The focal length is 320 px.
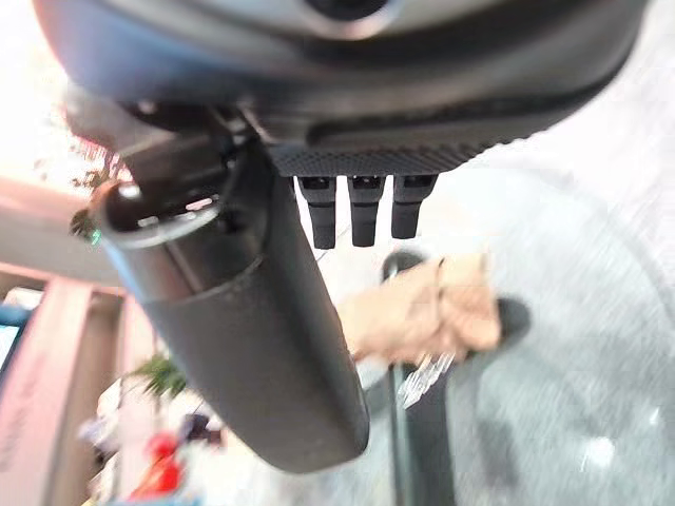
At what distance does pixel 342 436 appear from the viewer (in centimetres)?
9.1

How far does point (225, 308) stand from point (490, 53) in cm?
6.3

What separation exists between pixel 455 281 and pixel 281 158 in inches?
14.29

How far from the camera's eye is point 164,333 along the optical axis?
0.221 feet

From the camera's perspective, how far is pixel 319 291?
0.079m

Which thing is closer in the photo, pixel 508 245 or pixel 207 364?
pixel 207 364

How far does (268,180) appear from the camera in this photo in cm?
6.3

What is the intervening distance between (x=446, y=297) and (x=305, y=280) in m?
0.355

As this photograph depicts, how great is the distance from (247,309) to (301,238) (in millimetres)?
20

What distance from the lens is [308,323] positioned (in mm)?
75

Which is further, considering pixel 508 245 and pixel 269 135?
pixel 508 245

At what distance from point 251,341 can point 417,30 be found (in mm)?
63

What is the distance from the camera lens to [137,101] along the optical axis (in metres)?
0.051

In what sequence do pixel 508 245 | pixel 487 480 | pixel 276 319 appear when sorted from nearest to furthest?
pixel 276 319, pixel 487 480, pixel 508 245

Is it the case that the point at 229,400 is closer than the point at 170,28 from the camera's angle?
No

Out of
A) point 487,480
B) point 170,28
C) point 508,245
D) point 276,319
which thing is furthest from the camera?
point 508,245

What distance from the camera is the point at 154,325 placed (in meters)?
0.067

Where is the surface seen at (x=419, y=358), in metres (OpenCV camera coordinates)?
(0.110, 0.127, 0.423)

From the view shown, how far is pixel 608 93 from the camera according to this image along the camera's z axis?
24.94 inches

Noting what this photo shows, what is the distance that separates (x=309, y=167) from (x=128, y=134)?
3.7 cm

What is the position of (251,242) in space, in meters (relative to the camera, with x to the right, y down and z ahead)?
(-0.016, -0.004, 0.059)

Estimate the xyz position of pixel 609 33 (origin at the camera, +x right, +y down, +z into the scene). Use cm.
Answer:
(4.2, -3.6, 4.8)

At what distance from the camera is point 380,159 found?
0.074 m
